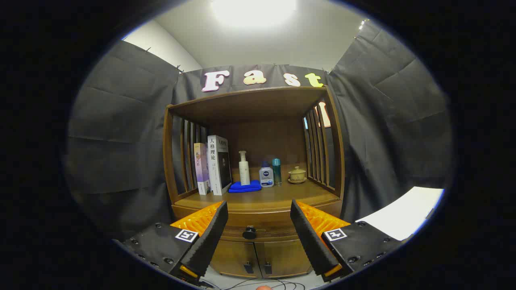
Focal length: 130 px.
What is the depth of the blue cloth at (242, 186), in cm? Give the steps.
Real size ≈ 13.0 cm
Edges: (229, 188), (260, 185)
Apparent size = √((260 - 229)² + (188 - 185)²) = 31 px
Depth = focal length × real size / apparent size = 130 × 13.0 / 31 = 54.5 cm
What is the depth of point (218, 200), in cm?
41.4
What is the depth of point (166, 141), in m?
0.367
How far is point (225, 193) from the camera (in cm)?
49.6
